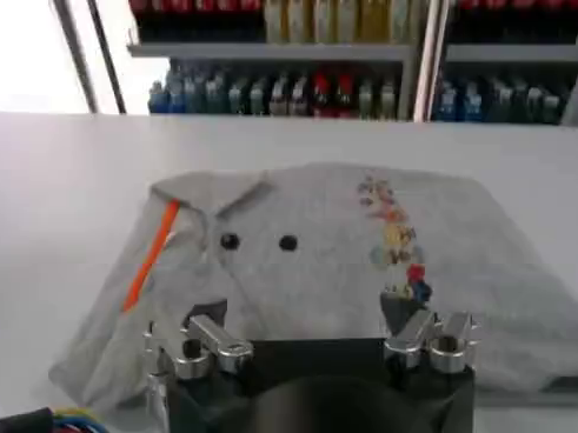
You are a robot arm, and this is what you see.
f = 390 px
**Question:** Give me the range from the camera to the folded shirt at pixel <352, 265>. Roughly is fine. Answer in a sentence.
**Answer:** The camera is 11 inches from the folded shirt at pixel <352, 265>.

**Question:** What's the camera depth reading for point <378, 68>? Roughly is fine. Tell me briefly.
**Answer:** Somewhere near 54 inches.

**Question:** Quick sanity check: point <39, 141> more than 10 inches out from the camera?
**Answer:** yep

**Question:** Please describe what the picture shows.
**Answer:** A greyish garment with a colourful decorative print lies on a white surface in front of a robotic gripper, with shelves of bottled drinks in the background.

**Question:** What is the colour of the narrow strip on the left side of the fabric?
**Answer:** Orange

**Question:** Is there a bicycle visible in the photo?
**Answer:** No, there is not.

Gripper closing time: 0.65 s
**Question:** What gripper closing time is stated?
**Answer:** 0.65 s

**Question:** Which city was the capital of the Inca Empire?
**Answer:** Cusco

